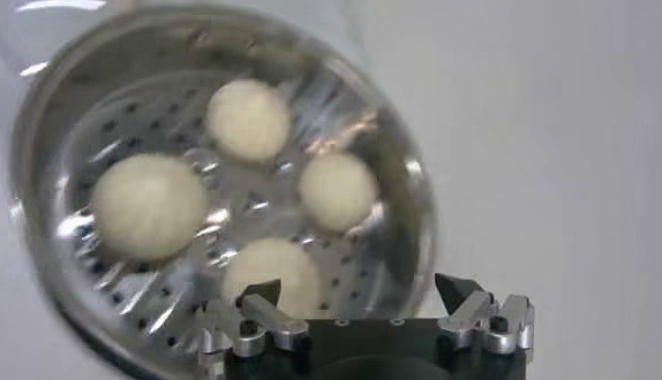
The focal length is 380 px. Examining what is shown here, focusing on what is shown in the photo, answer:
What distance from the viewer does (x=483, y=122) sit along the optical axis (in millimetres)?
527

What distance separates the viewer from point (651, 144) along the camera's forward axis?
38.1 centimetres

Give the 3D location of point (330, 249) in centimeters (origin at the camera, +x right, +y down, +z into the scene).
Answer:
(0.0, 5.5, 35.0)

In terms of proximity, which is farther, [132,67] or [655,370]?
[655,370]

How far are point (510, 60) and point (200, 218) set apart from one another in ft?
1.449

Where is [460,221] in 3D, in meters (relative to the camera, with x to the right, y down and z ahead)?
(0.192, 0.047, 0.554)

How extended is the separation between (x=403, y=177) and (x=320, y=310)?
147 millimetres

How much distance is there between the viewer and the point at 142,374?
0.233 meters

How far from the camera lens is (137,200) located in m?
0.247

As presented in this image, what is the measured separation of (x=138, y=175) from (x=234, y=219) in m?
0.088

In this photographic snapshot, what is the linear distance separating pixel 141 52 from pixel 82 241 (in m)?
0.151

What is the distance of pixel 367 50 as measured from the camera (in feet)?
2.455

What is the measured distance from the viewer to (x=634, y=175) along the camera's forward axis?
385 mm

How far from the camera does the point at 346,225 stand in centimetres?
35.0

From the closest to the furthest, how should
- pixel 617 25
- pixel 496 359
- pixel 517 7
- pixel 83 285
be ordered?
pixel 496 359 → pixel 83 285 → pixel 617 25 → pixel 517 7

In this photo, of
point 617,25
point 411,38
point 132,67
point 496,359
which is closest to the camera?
point 496,359

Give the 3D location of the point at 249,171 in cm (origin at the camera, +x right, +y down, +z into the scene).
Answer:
(-7.3, -1.7, 34.8)

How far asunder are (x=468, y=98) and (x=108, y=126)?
17.95 inches

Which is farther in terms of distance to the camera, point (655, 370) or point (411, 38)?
point (411, 38)

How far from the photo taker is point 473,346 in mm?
153

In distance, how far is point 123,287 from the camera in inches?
10.19

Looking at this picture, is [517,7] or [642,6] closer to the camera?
[642,6]

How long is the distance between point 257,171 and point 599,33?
1.319 feet
